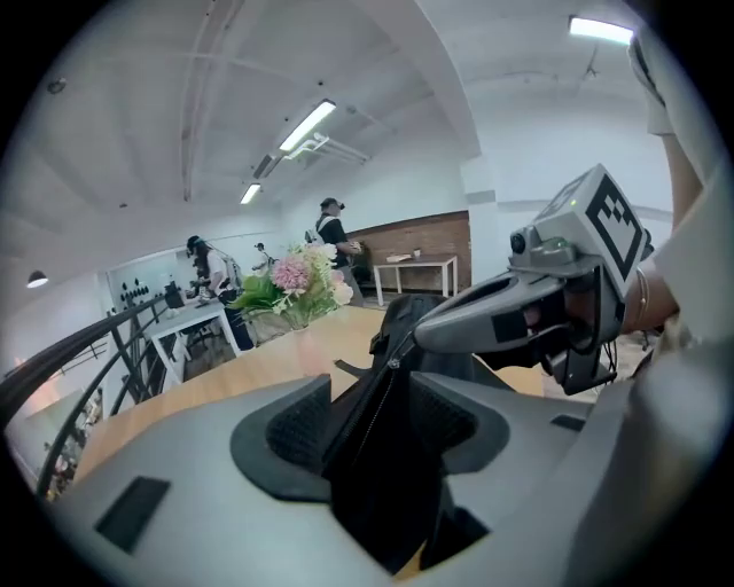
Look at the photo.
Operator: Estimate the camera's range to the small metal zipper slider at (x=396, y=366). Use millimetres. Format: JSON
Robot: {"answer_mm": 124}
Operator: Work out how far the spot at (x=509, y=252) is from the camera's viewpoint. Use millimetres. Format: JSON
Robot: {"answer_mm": 2140}
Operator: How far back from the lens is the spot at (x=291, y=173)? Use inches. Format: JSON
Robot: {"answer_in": 141.8}
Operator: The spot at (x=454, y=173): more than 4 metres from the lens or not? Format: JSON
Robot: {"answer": false}
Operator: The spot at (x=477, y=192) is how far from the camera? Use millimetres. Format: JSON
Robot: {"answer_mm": 2130}
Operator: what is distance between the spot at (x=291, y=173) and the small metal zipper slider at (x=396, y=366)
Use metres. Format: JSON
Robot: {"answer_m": 4.952}
